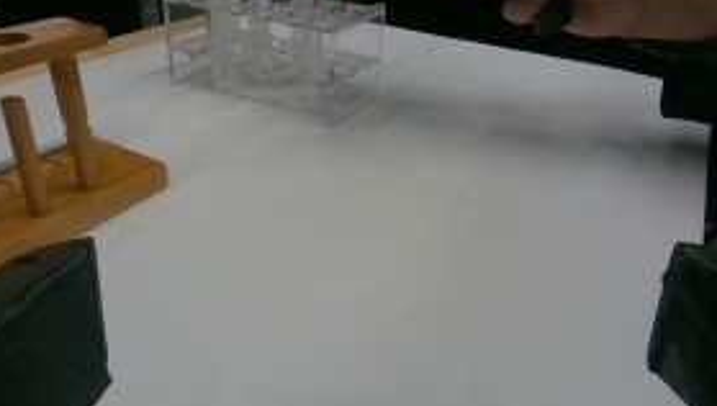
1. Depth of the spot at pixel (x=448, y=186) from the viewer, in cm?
35.1cm
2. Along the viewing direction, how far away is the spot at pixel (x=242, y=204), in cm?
31.5cm
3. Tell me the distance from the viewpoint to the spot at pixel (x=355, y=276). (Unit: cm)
26.6cm
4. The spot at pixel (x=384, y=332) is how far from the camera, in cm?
23.5cm
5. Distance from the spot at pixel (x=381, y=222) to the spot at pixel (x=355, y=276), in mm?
52mm
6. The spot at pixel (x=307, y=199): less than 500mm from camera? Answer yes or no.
yes
